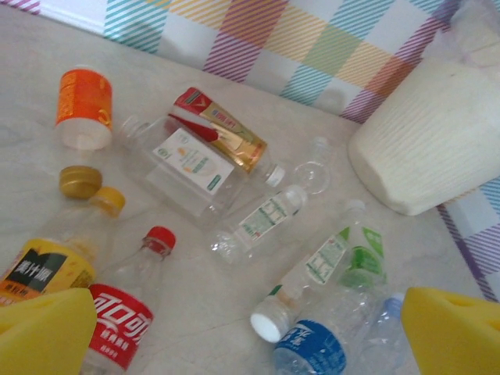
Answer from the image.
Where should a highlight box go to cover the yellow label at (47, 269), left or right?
left
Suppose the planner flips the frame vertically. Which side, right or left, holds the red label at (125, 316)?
left
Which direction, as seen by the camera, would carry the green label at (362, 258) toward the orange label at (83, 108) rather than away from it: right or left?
left
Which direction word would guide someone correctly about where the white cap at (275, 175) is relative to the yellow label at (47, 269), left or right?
right
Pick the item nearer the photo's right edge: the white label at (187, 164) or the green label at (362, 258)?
the green label
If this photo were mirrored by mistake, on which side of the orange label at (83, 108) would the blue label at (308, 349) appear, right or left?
left
